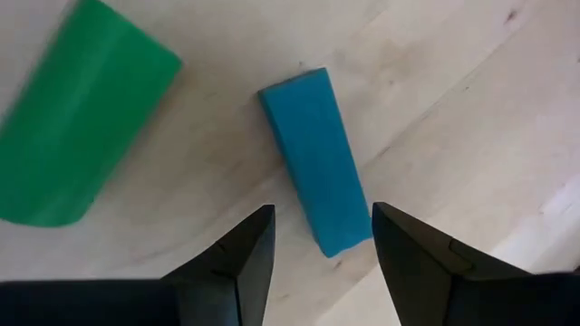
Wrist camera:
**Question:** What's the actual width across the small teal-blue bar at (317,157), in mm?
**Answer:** 25 millimetres

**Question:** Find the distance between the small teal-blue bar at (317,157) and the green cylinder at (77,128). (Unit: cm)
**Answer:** 7.5 centimetres

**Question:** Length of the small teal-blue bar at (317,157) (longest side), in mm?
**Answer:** 72 millimetres

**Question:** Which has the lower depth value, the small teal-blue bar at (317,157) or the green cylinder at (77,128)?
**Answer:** the green cylinder

